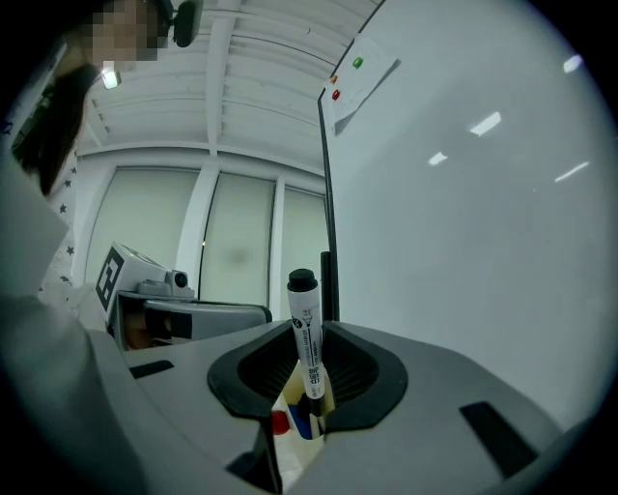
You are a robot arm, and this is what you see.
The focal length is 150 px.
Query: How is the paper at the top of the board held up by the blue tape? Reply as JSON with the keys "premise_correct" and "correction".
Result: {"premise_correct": false, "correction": "No blue tape is visible; small coloured magnets or pins are on the paper."}
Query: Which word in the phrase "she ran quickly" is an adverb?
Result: Quickly
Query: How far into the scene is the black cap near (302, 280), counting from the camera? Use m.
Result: 0.08 m or so.
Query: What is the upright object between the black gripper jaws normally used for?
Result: Writing or drawing
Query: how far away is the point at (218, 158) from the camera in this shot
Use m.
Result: I'd say 1.48 m.
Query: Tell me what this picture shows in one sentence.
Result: A wide-angle view shows a black and grey gripper around a marker, with a large whiteboard on the right, a person partly visible on the left and a white ceiling above.
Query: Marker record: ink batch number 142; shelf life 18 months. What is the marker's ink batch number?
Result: The marker's ink batch number is 142.
